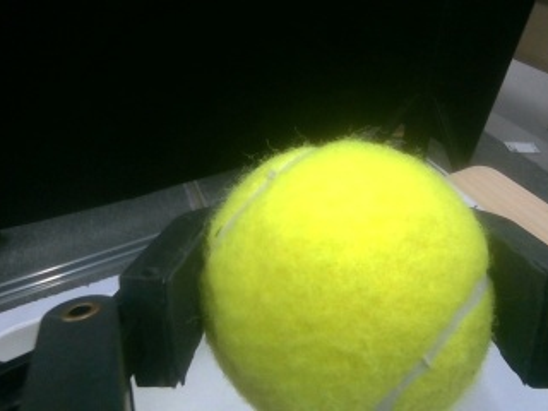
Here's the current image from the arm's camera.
How far from the camera would you say the fuzzy yellow-green felt tennis ball at <346, 283> is?
1) 3.2 centimeters
2) 13.9 centimeters
3) 6.7 centimeters
4) 1.5 centimeters
Answer: 3
Depth-wise, the surface at <447, 98> or the surface at <209, 26>: which comes first?
1) the surface at <447, 98>
2) the surface at <209, 26>
Answer: 2
Which is nearest the camera out of the surface at <500, 283> and the surface at <161, 216>?
1) the surface at <500, 283>
2) the surface at <161, 216>
Answer: 1
depth from camera for the surface at <439, 95>
1) 92.9 centimeters
2) 66.3 centimeters
3) 130.3 centimeters
Answer: 3
Distance of the surface at <23, 262> from the lens?
1) 122.4 centimeters
2) 237.2 centimeters
Answer: 1
Where along the depth axis is the surface at <89, 321>, counting from the camera?
1) 3.8 centimeters
2) 6.3 centimeters
Answer: 2
